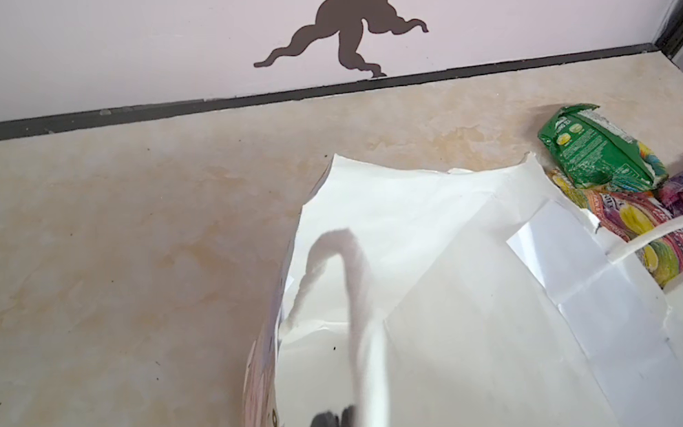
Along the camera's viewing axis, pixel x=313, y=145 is 0.563 meters out.
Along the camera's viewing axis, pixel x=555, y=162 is 0.608 meters out.
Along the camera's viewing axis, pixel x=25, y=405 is 0.375 meters out.
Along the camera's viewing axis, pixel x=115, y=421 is 0.380 meters out.
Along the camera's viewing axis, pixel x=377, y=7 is 0.594 meters out.
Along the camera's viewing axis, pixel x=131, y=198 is 0.488 meters out.
